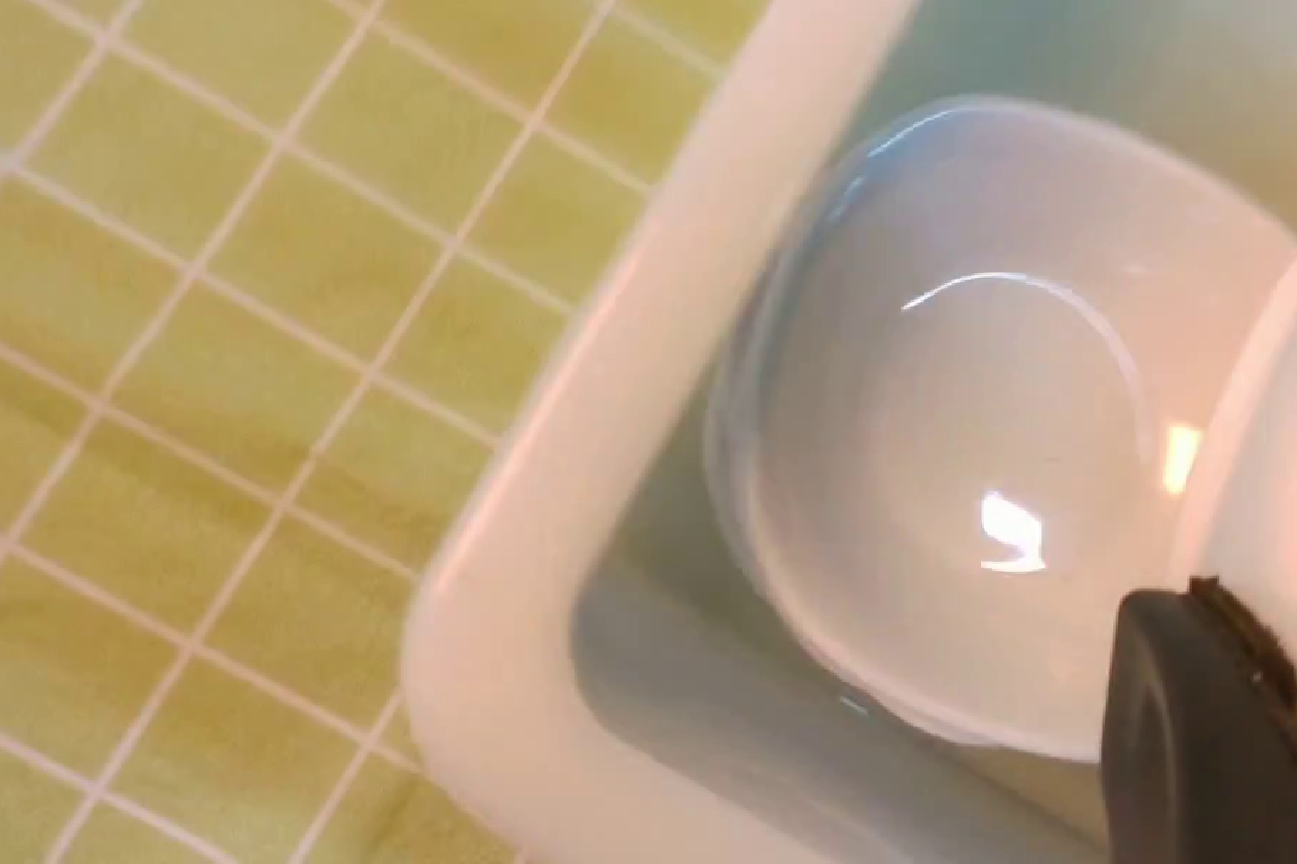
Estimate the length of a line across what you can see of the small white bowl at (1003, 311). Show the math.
Actual size ≈ 12.7 cm
Opposite edges: (859, 685), (1082, 118)
Size in pixels = √((1082 − 859)² + (685 − 118)²) = 609 px
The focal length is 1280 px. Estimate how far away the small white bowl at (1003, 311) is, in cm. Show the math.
Depth = focal length × actual size ÷ size in pixels = 1280 × 12.7 ÷ 609 = 26.7 cm
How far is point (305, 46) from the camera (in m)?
0.326
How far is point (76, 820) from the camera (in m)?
0.299
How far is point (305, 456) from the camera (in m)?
0.317
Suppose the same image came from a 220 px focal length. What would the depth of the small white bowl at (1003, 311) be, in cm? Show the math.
Depth = focal length × actual size ÷ size in pixels = 220 × 12.7 ÷ 609 = 4.6 cm
